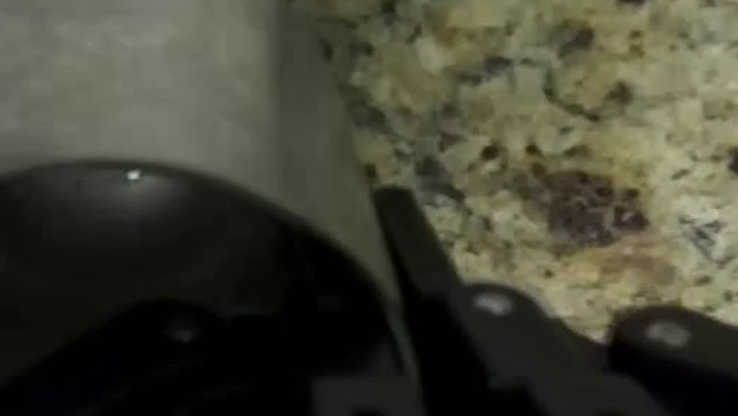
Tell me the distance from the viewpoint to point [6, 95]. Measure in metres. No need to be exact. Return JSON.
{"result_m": 0.11}
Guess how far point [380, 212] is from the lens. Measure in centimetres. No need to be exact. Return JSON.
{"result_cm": 17}
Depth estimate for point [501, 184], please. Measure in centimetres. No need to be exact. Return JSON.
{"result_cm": 24}
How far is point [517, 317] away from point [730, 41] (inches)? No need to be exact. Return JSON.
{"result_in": 4}
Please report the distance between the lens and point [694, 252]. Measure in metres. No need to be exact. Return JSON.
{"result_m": 0.25}
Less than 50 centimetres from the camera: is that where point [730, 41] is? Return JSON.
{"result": true}
